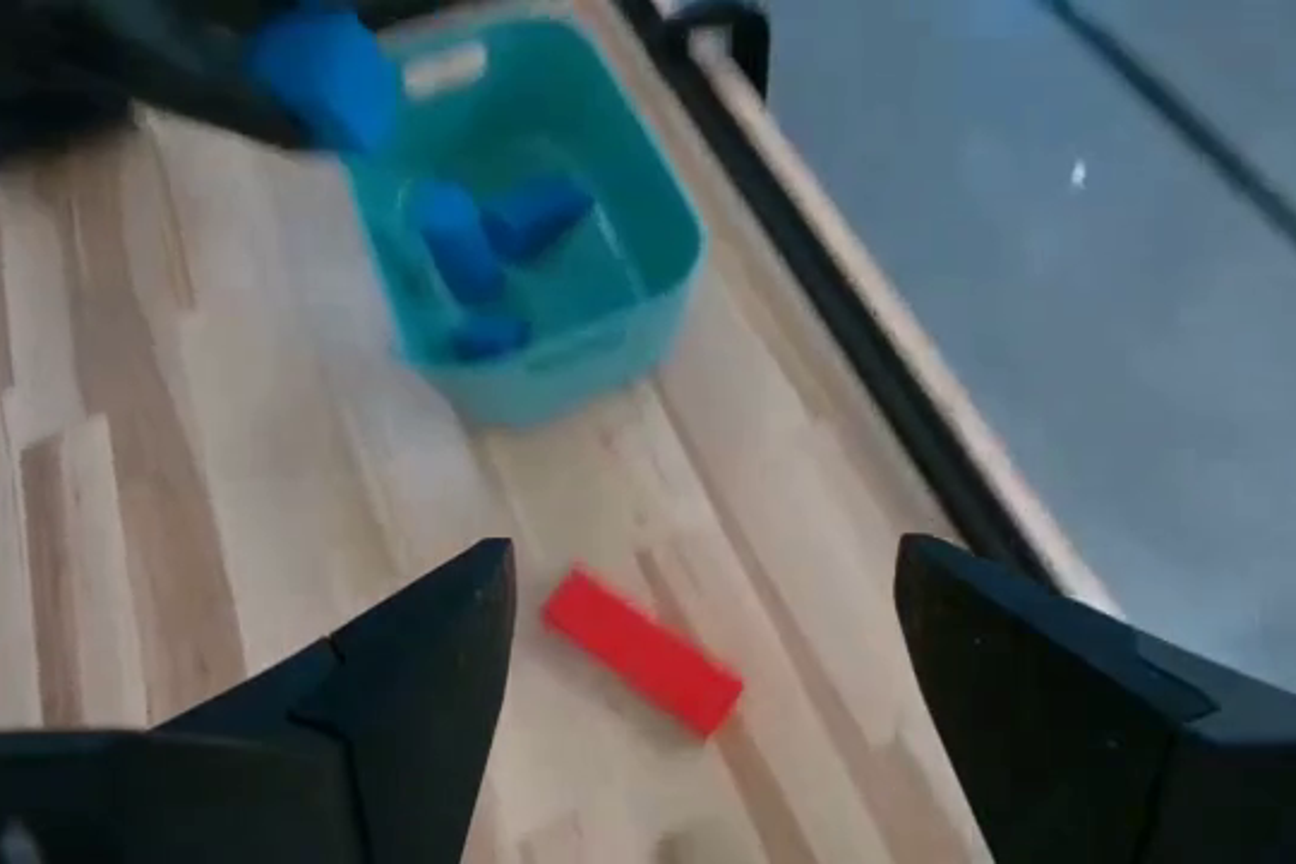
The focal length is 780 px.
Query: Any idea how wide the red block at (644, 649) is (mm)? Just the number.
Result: 30
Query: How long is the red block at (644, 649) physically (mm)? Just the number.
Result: 93
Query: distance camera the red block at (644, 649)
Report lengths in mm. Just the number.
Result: 331
